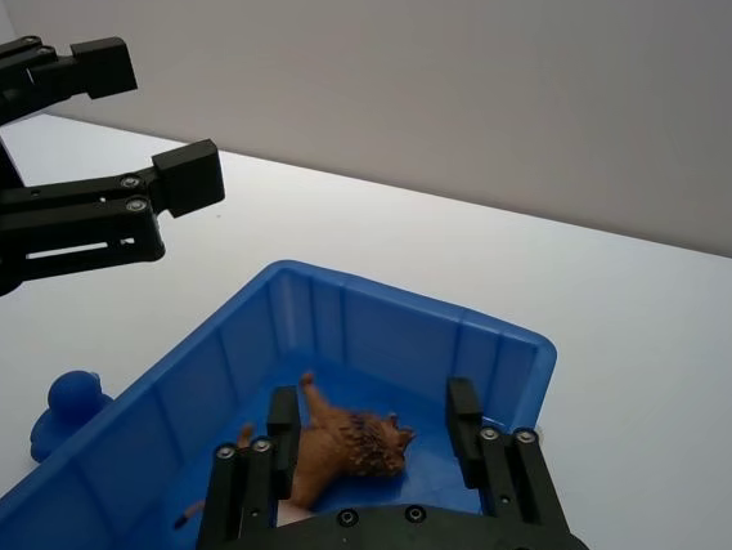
Prompt: Which lies at the greater depth: the spot at (x=380, y=153) or the spot at (x=480, y=305)?
Response: The spot at (x=380, y=153).

Prompt: Roughly how far is the spot at (x=327, y=394) from the spot at (x=380, y=153) in the actual scene?
Response: 31.3 cm.

Prompt: What is the depth value of the spot at (x=327, y=394)?
Response: 32.9 cm.

Prompt: Which is the more faraway one, the spot at (x=215, y=103) or the spot at (x=548, y=31)?
Response: The spot at (x=215, y=103).

Prompt: Need the closer of the spot at (x=323, y=535) and the spot at (x=645, y=112) to the camera.
Response: The spot at (x=323, y=535).

Prompt: Q: distance between the spot at (x=480, y=305) and the spot at (x=548, y=31)?
Response: 23.9 cm.

Prompt: How long would a straight line from the spot at (x=323, y=535) to the spot at (x=645, y=112) be?
Response: 44.5 cm.

